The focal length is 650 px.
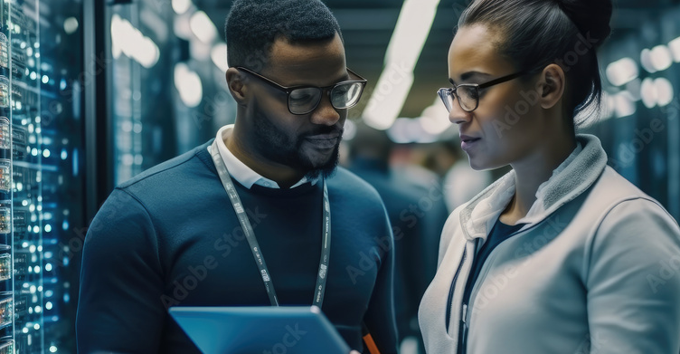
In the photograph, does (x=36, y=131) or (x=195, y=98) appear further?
(x=195, y=98)

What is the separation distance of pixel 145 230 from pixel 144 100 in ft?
7.50

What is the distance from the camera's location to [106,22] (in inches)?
99.3

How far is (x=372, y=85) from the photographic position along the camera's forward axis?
467 inches

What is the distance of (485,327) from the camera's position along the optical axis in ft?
4.11

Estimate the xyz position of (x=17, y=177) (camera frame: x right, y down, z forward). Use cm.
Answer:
(-92, 0, 179)

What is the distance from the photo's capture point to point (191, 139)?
16.6 ft

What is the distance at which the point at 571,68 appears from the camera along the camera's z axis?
1345mm

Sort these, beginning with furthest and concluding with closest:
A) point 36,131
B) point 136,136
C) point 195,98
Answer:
point 195,98 > point 136,136 > point 36,131

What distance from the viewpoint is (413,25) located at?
570cm

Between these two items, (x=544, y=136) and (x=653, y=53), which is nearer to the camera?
(x=544, y=136)

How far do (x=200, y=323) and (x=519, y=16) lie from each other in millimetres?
855

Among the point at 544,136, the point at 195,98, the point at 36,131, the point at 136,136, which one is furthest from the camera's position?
the point at 195,98

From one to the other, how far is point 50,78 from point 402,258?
2598 mm

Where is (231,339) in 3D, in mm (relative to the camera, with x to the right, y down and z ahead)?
(-186, 276, 1085)

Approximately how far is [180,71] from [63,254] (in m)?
2.60

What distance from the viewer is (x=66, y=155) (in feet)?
7.52

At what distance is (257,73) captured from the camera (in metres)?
1.59

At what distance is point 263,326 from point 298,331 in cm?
6

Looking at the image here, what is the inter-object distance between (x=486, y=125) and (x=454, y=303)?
15.2 inches

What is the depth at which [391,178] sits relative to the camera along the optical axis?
4.13 meters

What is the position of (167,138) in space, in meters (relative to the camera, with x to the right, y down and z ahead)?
(-1.14, -0.25, 4.21)

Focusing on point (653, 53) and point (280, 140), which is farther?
point (653, 53)
